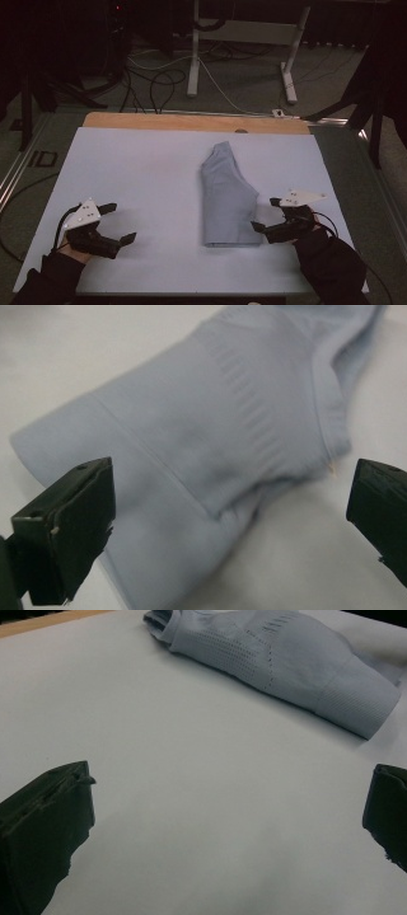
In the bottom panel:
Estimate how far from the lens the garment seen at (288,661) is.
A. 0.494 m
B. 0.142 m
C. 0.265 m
C
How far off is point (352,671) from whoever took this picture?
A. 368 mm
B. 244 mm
B
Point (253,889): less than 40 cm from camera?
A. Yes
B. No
A
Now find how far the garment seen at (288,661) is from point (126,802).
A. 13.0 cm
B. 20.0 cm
B
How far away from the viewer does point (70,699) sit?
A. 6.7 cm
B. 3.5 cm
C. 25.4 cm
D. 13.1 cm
C
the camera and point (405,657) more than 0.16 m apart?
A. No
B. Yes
B
